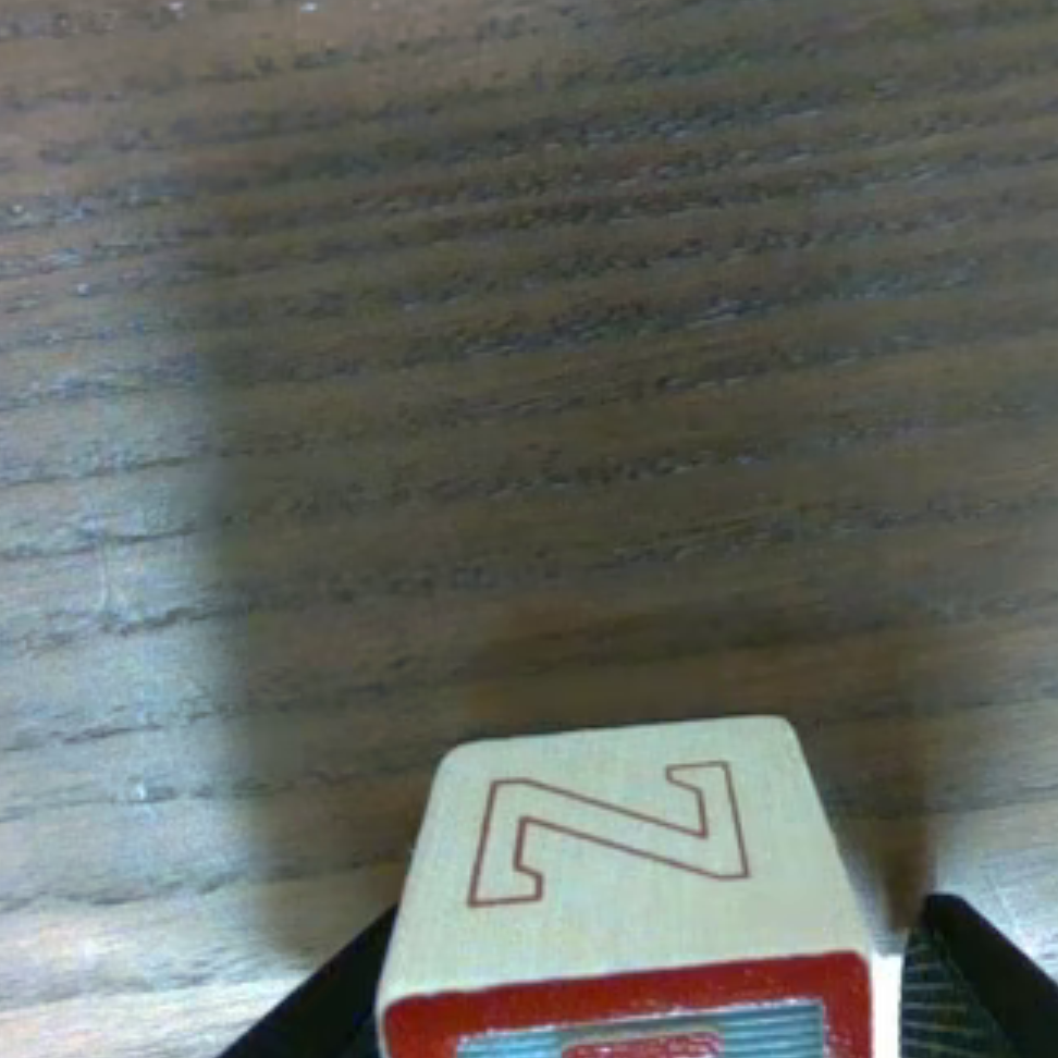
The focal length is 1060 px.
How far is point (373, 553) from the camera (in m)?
0.084
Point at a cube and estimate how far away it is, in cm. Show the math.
Position in the image: (625, 968)
Opposite edges: (393, 940), (870, 940)
Apparent size = 870 - 393 = 477 px
True size ≈ 2.9 cm
Distance = focal length × true size / apparent size = 1060 × 2.9 / 477 = 6.4 cm
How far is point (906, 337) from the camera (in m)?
0.081
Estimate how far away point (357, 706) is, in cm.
8.9
